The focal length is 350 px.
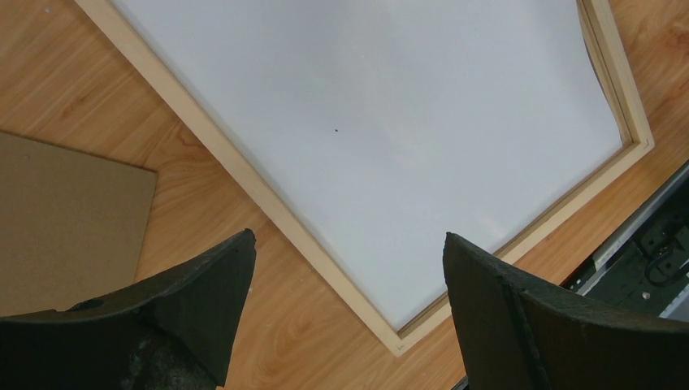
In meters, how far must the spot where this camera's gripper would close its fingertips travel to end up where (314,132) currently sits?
0.151

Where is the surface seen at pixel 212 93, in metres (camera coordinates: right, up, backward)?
(-0.102, 0.077, -0.257)

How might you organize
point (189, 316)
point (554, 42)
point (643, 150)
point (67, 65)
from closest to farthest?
point (189, 316) < point (67, 65) < point (554, 42) < point (643, 150)

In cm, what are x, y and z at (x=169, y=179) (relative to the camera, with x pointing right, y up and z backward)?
(-15.3, 1.6, -29.4)

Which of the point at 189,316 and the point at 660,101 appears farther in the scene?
the point at 660,101

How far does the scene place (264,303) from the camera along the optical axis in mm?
327

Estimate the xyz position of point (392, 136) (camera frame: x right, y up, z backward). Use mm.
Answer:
(35, 53, -298)

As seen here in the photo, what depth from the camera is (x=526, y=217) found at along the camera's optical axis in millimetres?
348

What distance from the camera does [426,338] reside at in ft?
1.196

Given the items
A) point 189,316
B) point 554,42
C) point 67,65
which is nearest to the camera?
point 189,316

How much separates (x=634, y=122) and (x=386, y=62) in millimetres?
255

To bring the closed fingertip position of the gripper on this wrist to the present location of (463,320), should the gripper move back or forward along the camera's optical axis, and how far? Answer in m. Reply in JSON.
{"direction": "back", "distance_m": 0.027}

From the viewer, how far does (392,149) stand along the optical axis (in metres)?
0.300

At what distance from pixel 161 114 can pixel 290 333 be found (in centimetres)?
22.7

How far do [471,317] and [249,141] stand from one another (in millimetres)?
211

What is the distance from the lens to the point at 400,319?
34.2 centimetres

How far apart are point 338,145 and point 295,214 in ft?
0.221

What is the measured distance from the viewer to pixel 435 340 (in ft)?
1.204

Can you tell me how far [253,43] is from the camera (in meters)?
0.258

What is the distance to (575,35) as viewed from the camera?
312 millimetres

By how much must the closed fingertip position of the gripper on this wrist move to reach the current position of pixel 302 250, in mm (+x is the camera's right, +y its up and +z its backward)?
(-38, -25, -138)

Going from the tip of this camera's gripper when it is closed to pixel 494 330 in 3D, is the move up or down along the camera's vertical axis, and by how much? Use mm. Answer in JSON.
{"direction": "down", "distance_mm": 19}

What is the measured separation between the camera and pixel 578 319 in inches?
2.53

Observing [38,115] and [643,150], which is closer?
[38,115]

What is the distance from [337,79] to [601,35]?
239mm

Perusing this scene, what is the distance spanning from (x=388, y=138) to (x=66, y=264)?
0.946ft

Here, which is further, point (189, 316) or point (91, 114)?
point (91, 114)
